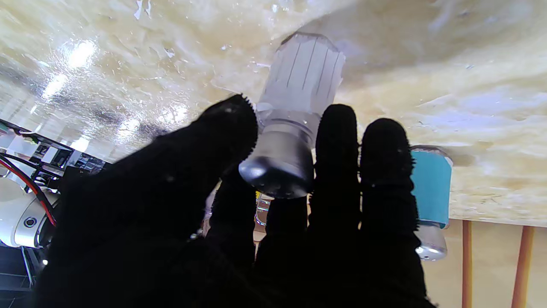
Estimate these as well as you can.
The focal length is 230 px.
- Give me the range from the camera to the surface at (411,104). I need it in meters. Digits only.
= 0.164
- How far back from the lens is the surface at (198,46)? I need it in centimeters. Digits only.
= 16.8
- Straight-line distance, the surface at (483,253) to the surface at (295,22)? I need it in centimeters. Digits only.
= 42.7
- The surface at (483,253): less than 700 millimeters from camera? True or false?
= True
